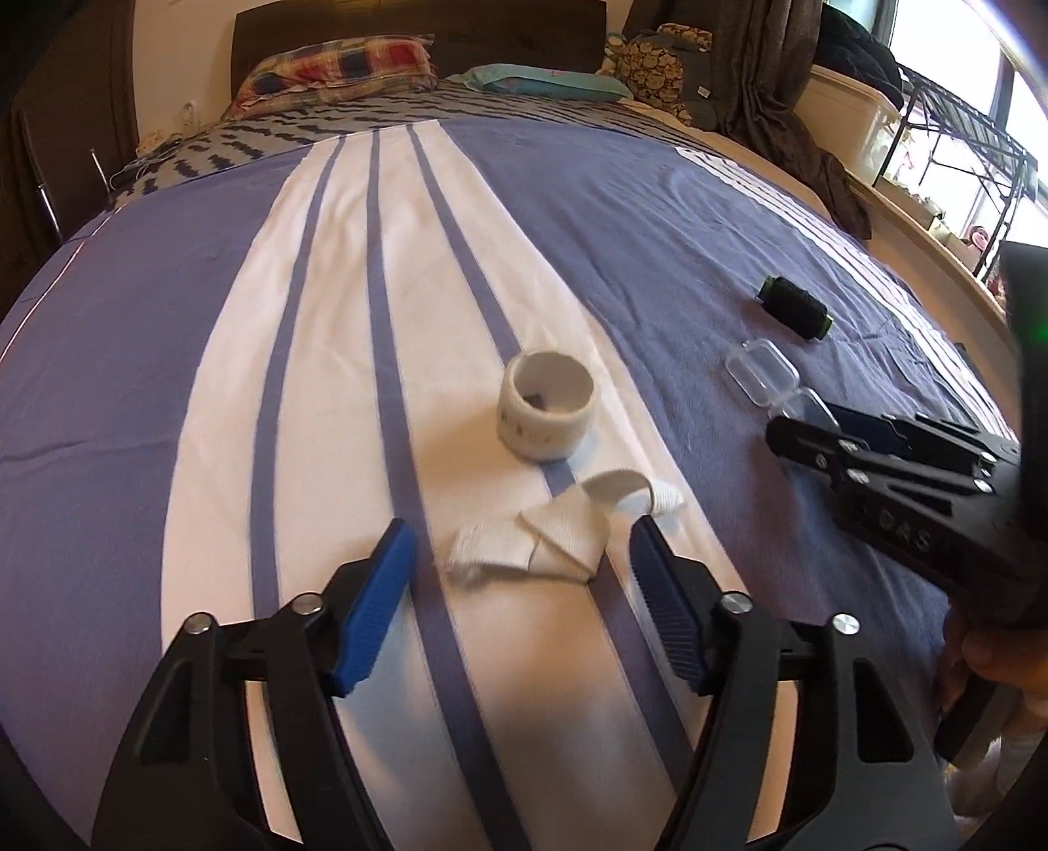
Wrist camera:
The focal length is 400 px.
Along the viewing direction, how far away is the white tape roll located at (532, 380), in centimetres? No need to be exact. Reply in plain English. From the viewpoint of this photo, the white tape roll located at (532, 380) is 14 cm away.
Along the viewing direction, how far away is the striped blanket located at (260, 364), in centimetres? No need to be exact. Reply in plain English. From the viewpoint of this photo, the striped blanket located at (260, 364) is 16 cm away.
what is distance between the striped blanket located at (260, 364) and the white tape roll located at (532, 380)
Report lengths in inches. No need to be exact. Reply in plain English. The actual distance between the striped blanket located at (260, 364) and the white tape roll located at (532, 380) is close to 5 in.
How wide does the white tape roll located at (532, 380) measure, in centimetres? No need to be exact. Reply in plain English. Edge to edge, the white tape roll located at (532, 380) spans 3 cm.
